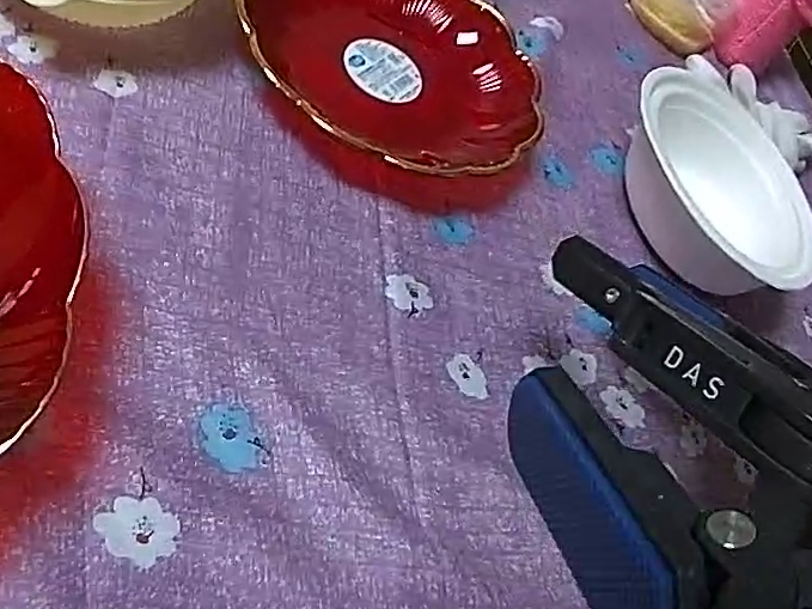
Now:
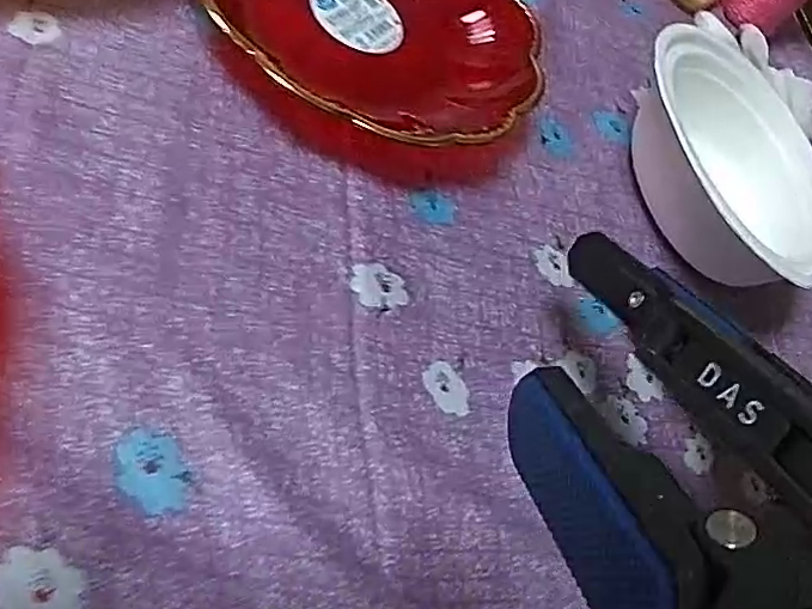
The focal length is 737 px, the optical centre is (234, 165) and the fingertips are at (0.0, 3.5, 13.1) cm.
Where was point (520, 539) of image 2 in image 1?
[535, 500]
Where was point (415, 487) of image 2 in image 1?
[444, 454]
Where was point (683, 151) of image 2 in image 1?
[666, 177]
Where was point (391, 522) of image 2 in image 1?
[425, 482]
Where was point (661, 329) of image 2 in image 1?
[633, 320]
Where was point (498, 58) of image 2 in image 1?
[504, 103]
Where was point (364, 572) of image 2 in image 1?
[404, 521]
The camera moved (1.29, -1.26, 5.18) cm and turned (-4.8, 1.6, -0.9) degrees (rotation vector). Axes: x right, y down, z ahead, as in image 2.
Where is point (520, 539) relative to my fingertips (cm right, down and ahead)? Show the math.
Same point in image 1: (535, 500)
Lens distortion: significant, but it mostly cancels in the depth
With the camera's turn undone = (535, 500) rotated by (4.8, -1.6, 0.9) degrees = (497, 429)
Parallax in y = 429 − 539 = -110 px
Pixels from centre = 429 − 165 = 264 px
Depth = (focal length × move down − pixels from centre × move ahead) / parallax = (737 × (-1.26) − 264 × 5.18) / (-110) = (-928.62 − 1367.52) / (-110) = -2296.14 / (-110) = 20.9 cm
Right of the camera ≈ 9.5 cm
Down from the camera ≈ 12.4 cm
From the fingertips = (right, down, depth) − fingertips = (9.5, 12.4, 20.9) − (0.0, 3.5, 13.1) = (9.5, 8.9, 7.8) cm
Between the fingers? no
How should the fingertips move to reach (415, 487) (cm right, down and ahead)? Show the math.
Same point in image 1: (444, 454)
Lens distortion: significant, but it mostly cancels in the depth
With the camera's turn undone = (444, 454) rotated by (4.8, -1.6, 0.9) degrees = (412, 386)
Parallax in y = 386 − 487 = -101 px
Pixels from centre = 386 − 165 = 221 px
Depth = (focal length × move down − pixels from centre × move ahead) / parallax = (737 × (-1.26) − 221 × 5.18) / (-101) = (-928.62 − 1144.78) / (-101) = -2073.4 / (-101) = 20.5 cm
Right of the camera ≈ 5.5 cm
Down from the camera ≈ 9.8 cm
From the fingertips = (right, down, depth) − fingertips = (5.5, 9.8, 20.5) − (0.0, 3.5, 13.1) = (5.5, 6.3, 7.4) cm
Between the fingers? no
